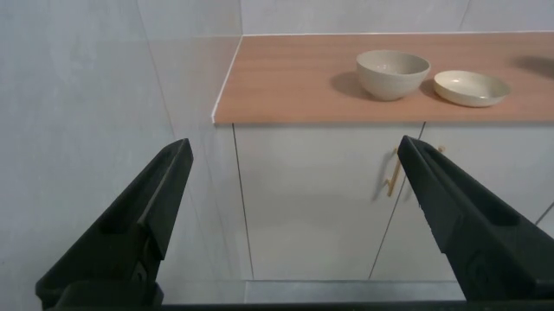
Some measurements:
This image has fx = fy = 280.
The nearer to the camera, of the bowl at pixel x=396, y=80 and the gold cylindrical bar handle at pixel x=391, y=181, is the bowl.
The gold cylindrical bar handle at pixel x=391, y=181 and the bowl at pixel x=396, y=80 are 245 millimeters apart.
Side to side, the width of the bowl at pixel x=396, y=80 is about 124 millimeters.
